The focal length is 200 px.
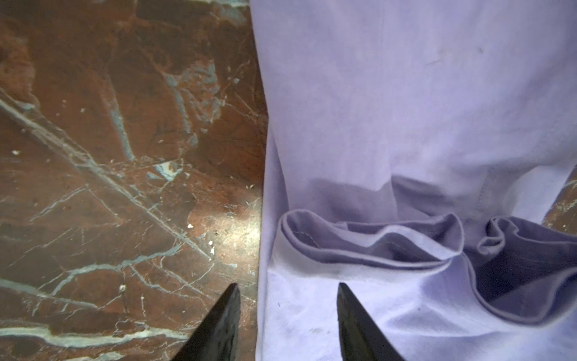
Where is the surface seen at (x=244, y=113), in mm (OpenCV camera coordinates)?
(-22, -32, 105)

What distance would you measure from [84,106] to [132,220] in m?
0.058

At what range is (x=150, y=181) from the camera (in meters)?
0.109

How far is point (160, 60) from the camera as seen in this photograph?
93mm

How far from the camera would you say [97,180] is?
0.104 metres

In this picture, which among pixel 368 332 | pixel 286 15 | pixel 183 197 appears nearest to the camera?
pixel 368 332

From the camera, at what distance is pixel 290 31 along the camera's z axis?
8.7cm

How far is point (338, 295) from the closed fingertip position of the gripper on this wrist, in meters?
0.024

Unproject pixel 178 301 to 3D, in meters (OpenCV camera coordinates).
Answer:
(-0.073, 0.075, 0.134)

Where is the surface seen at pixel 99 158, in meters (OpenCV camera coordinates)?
(-0.095, -0.010, 0.102)

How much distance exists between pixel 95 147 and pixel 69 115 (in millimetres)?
16

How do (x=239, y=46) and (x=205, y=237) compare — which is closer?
(x=239, y=46)

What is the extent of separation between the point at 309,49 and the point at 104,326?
0.198 meters

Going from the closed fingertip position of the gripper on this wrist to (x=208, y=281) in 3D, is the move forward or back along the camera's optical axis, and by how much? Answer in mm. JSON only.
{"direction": "forward", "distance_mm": 39}

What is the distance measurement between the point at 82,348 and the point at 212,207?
13.1cm

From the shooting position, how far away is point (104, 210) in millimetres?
110

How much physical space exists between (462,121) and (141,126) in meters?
0.163

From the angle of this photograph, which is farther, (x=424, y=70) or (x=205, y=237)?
(x=205, y=237)

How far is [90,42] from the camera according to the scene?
0.087 m

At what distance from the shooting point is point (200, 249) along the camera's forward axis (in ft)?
0.411

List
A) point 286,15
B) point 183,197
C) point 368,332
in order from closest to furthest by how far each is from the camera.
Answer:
1. point 368,332
2. point 286,15
3. point 183,197

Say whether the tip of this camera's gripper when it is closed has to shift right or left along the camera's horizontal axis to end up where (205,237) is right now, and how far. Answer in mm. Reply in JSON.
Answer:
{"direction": "left", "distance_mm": 49}

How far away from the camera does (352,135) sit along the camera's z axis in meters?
0.099

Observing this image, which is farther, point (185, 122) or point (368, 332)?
point (185, 122)

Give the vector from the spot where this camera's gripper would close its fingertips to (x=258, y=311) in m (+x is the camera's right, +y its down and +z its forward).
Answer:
(-0.020, 0.036, 0.048)

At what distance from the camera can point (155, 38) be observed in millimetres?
90

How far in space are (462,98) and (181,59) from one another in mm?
138
